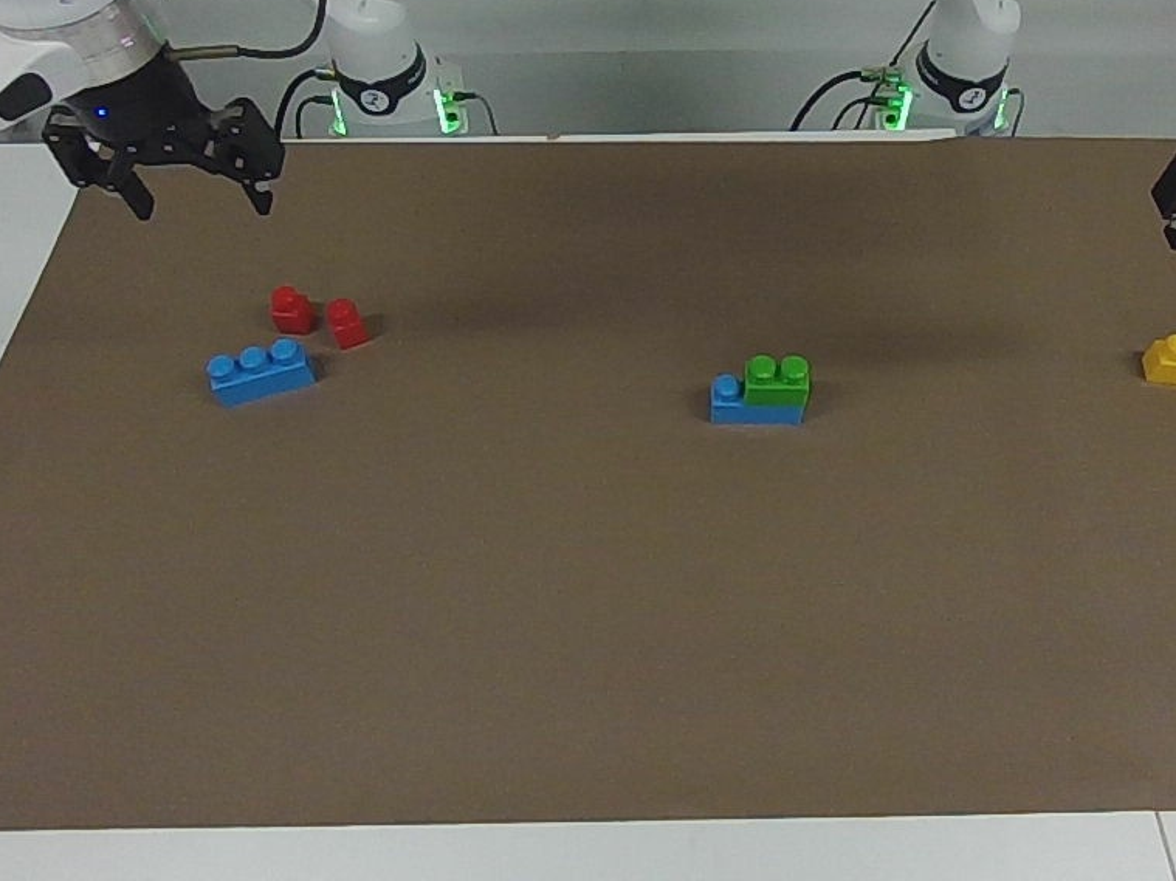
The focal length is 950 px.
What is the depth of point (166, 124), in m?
0.630
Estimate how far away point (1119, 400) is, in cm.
102.2
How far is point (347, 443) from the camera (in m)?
0.979
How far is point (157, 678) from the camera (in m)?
0.841
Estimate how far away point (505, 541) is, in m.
0.922
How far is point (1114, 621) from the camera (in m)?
0.881
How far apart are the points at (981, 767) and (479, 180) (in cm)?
85.2
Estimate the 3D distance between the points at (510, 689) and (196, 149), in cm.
51.5
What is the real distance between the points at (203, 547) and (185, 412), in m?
0.158
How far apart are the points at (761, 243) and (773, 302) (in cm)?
8.6
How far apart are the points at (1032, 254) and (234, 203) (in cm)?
97.2
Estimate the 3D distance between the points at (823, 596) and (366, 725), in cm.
42.2
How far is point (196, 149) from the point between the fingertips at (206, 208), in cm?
8.5
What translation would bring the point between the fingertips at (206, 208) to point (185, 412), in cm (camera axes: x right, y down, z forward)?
-14.6, 18.3, 24.7
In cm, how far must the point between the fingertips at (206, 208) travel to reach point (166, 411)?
35.1
